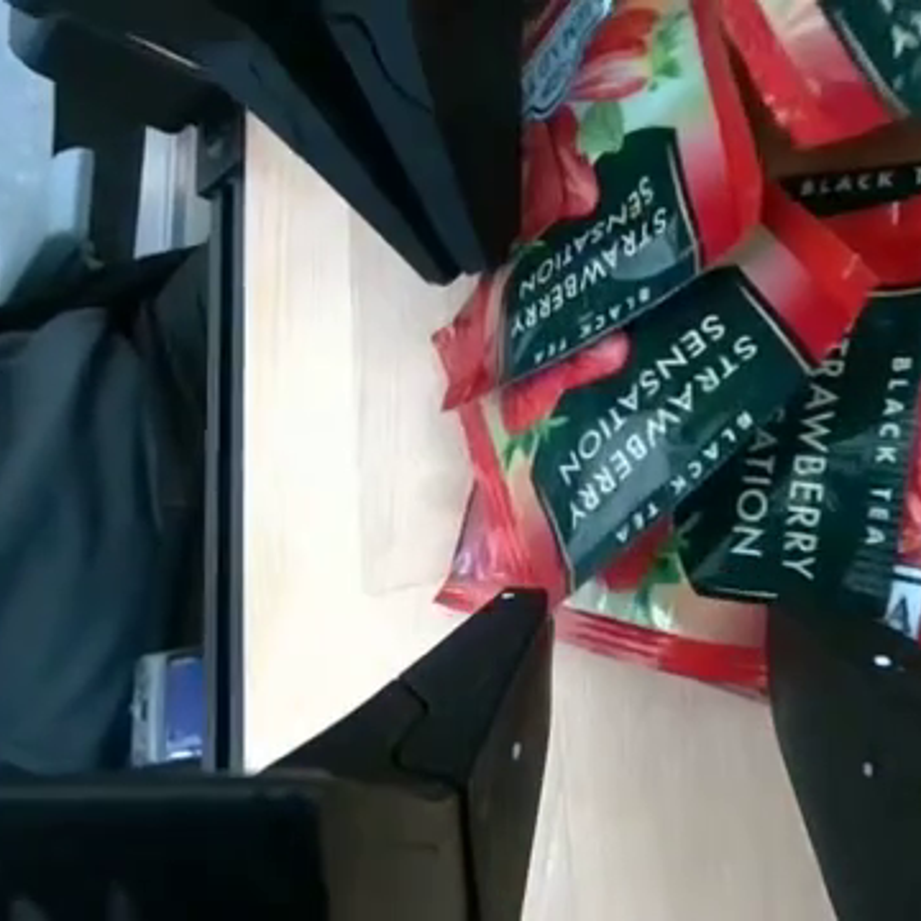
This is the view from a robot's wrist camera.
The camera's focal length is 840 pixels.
how far do I still have to push forward to be even with the red sachets seen at <781, 410>
No need to be exact.
Answer: 1 cm
Where does the red sachets seen at <781, 410> sit, left or right, with respect to the gripper?
[1] left
[2] right
Answer: [2]
